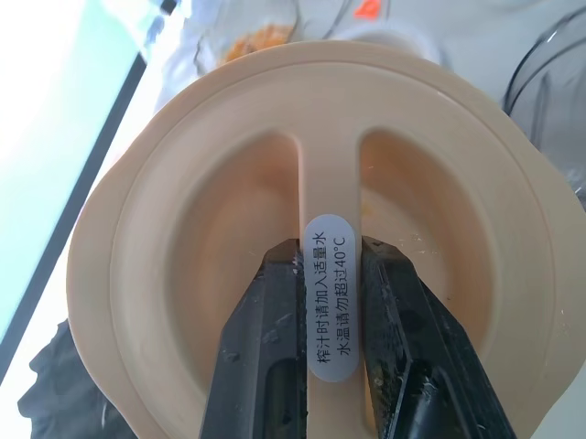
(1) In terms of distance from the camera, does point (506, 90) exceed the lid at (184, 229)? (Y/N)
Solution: Y
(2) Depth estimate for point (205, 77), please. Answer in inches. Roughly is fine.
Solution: Point (205, 77) sits about 4 in away.
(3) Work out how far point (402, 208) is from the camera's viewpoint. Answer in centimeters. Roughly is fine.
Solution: It's about 12 cm away.
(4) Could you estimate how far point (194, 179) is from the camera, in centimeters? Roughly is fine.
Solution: 10 cm or so.
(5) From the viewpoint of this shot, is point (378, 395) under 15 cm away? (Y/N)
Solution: Y
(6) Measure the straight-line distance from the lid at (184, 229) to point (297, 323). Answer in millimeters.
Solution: Around 50 mm, point to point.
